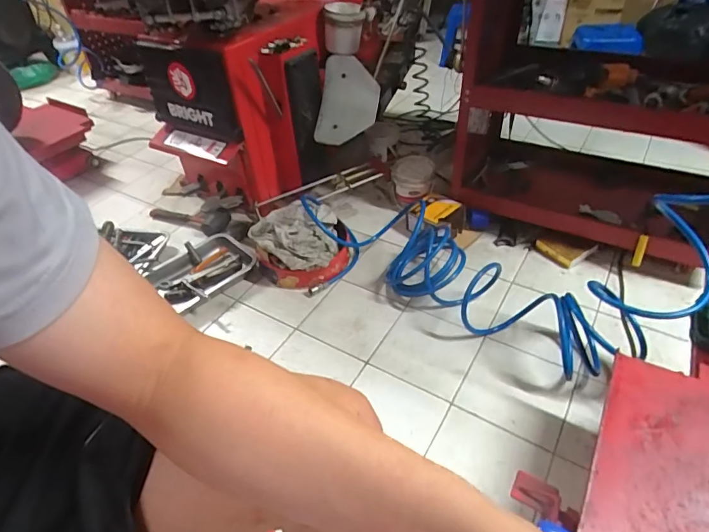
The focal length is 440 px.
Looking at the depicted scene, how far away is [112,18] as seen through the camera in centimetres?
164.8

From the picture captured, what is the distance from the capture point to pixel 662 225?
110.1 cm

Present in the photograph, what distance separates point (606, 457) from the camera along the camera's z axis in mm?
638

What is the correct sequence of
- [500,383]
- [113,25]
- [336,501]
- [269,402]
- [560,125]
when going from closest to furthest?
[336,501], [269,402], [500,383], [560,125], [113,25]

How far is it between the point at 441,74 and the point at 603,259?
1.169 m

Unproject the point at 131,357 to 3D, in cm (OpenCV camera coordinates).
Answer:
(-13.3, 5.4, 25.7)

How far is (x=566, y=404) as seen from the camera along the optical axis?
0.867 m

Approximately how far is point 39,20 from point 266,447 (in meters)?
2.593

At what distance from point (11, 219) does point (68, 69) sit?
2424mm

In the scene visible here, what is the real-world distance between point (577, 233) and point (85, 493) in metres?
1.160

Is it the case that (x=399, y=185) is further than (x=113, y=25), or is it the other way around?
(x=113, y=25)

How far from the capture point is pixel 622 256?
1.110 m

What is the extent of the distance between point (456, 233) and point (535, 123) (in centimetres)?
54.1

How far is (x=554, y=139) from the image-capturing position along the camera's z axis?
150.6 centimetres

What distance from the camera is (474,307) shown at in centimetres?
104.6

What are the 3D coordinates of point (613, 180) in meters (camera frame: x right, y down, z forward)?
(0.707, -0.234, 1.236)

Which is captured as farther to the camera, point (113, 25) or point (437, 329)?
point (113, 25)

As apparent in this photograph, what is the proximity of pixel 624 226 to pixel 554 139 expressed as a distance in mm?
524

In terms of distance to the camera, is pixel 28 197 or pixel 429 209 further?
pixel 429 209

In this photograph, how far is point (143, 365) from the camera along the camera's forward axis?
264mm

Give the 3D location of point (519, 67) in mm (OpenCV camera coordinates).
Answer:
(415, -498, 1126)

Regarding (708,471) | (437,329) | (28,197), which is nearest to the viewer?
(28,197)

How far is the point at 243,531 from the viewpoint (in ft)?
1.018
